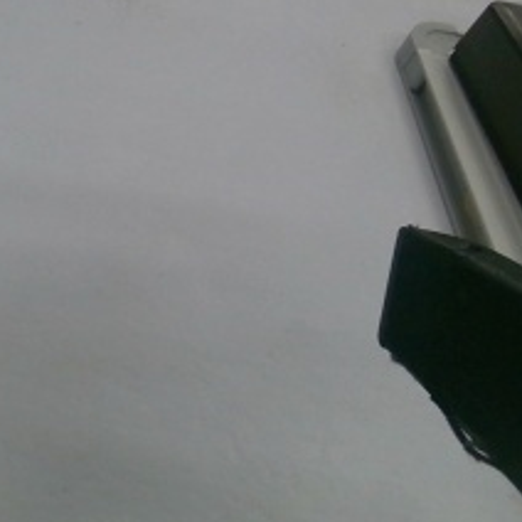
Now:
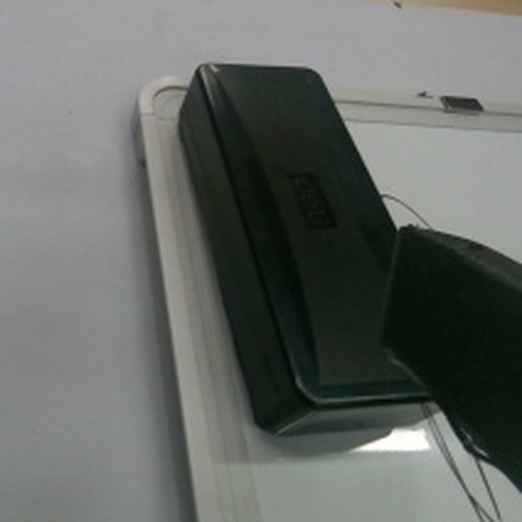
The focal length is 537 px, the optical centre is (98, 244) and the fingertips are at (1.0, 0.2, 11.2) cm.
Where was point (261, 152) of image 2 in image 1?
out of view
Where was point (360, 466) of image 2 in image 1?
out of view
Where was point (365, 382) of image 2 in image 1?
out of view
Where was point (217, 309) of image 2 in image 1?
[519, 212]
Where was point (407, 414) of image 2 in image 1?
out of view
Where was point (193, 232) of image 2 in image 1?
[477, 141]
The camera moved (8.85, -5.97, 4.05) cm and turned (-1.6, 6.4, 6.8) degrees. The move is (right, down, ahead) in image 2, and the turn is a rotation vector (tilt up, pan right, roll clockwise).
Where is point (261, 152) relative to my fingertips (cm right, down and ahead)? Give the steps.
Same point in image 1: out of view, so can't triangulate
Estimated depth ≈ 17.4 cm
Right of the camera = (x − centre x) × depth ÷ focal length = (261 − 98) × 17.4 ÷ 537 = 5.3 cm
Down from the camera = (y − centre y) × depth ÷ focal length = (152 − 244) × 17.4 ÷ 537 = -3.0 cm
Offset = (right, down, depth) − fingertips = (5.3, -3.0, 17.4) − (1.0, 0.2, 11.2) = (4.3, -3.2, 6.2) cm
Would the fingertips close on that exact spot? no
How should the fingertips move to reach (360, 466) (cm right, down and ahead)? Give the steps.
Same point in image 1: out of view, so can't triangulate
Estimated depth ≈ 15.3 cm
Right of the camera = (x − centre x) × depth ÷ focal length = (360 − 98) × 15.3 ÷ 537 = 7.5 cm
Down from the camera = (y − centre y) × depth ÷ focal length = (466 − 244) × 15.3 ÷ 537 = 6.3 cm
Offset = (right, down, depth) − fingertips = (7.5, 6.3, 15.3) − (1.0, 0.2, 11.2) = (6.5, 6.1, 4.1) cm
Would the fingertips close on that exact spot? no
